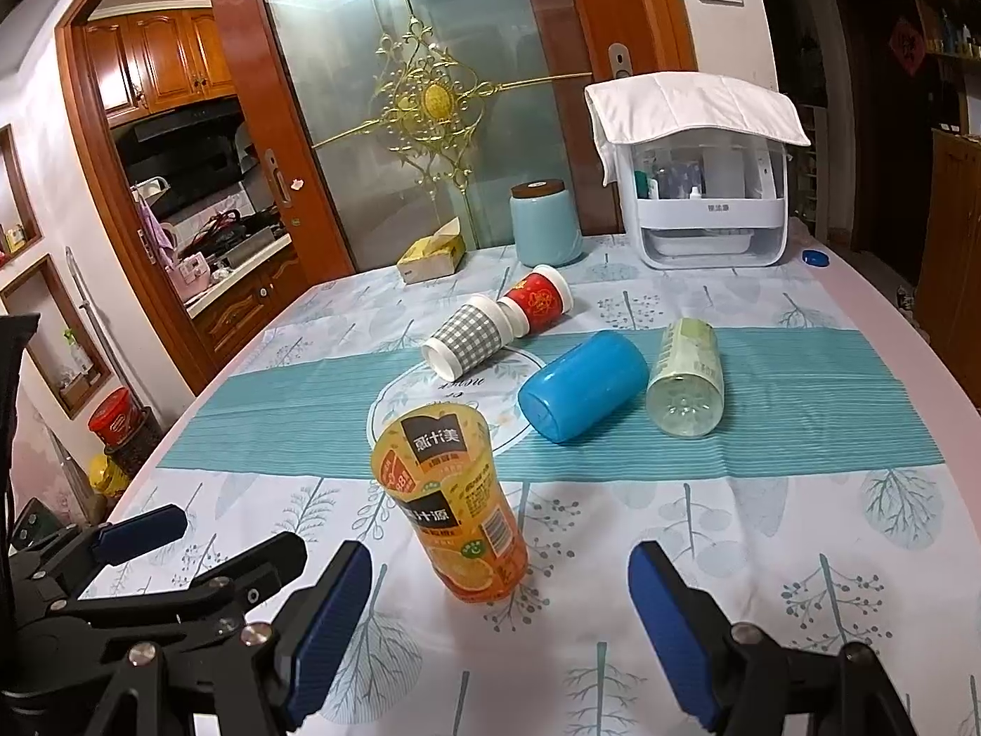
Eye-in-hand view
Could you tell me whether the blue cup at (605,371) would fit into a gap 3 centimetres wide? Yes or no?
No.
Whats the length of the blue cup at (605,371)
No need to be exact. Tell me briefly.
12 centimetres.
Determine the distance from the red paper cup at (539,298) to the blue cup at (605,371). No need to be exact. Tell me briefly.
My estimate is 18 centimetres.
